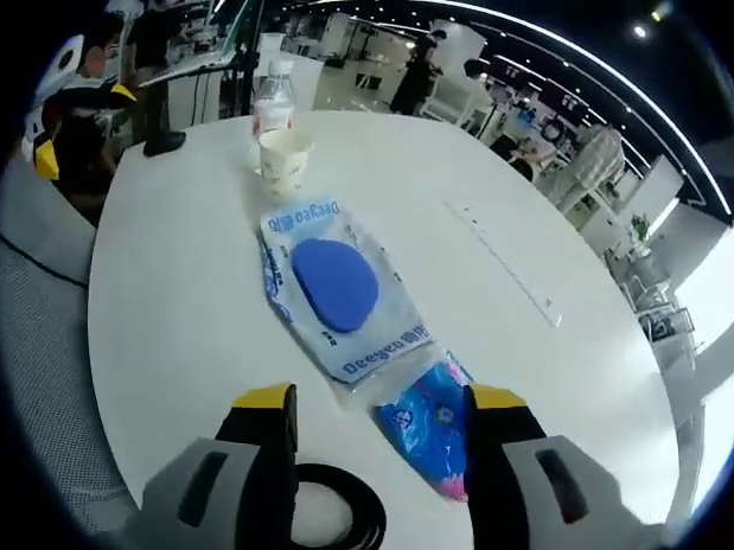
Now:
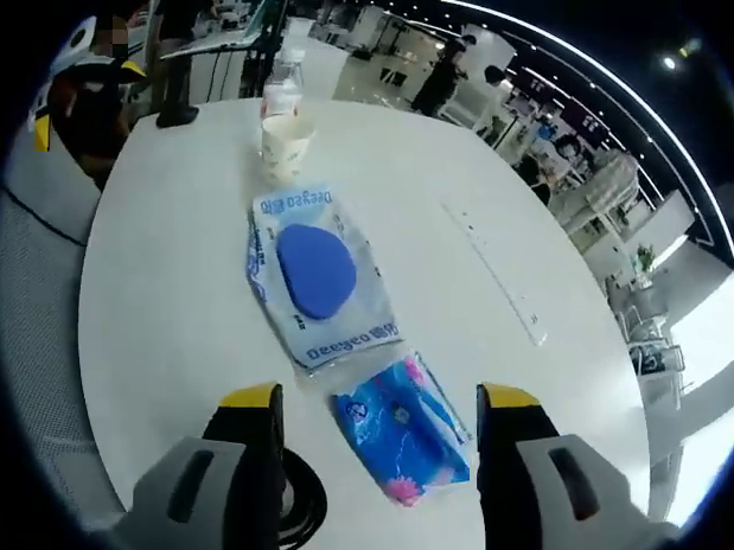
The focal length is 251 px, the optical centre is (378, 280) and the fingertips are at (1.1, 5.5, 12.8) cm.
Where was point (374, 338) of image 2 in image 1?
[407, 343]
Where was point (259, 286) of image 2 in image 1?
[281, 307]
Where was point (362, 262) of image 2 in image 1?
[381, 269]
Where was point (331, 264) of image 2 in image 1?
[350, 276]
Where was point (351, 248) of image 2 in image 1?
[368, 256]
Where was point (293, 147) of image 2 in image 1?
[294, 161]
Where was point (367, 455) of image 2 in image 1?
[417, 460]
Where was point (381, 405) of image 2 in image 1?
[425, 409]
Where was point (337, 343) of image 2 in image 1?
[372, 353]
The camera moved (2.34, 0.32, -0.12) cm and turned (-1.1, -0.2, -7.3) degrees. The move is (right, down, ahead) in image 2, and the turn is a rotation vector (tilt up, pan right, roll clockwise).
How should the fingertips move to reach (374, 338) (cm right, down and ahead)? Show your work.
Same point in image 1: (407, 343)
Lens distortion: small
Corrected for the turn = (407, 343) rotated by (1.1, 0.2, 7.3) degrees = (400, 341)
Parallax in x = 400 − 374 = 26 px
Pixels from centre = 400 − 378 = 22 px
Depth = (focal length × move right − pixels from centre × move ahead) / parallax = (251 × 2.34 − 22 × (-0.12)) / 26 = (587.34 − (-2.64)) / 26 = 589.98 / 26 = 22.7 cm
Right of the camera ≈ -0.4 cm
Down from the camera ≈ 5.4 cm
From the fingertips = (right, down, depth) − fingertips = (-0.4, 5.4, 22.7) − (1.1, 5.5, 12.8) = (-1.5, -0.1, 9.9) cm
Between the fingers? no
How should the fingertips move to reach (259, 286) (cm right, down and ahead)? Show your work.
Same point in image 1: (281, 307)
Lens distortion: too large to triangulate
Depth ≈ 21.7 cm
Right of the camera ≈ -11.2 cm
Down from the camera ≈ 0.6 cm
From the fingertips = (right, down, depth) − fingertips = (-11.2, 0.6, 21.7) − (1.1, 5.5, 12.8) = (-12.3, -4.9, 8.9) cm
Between the fingers? no
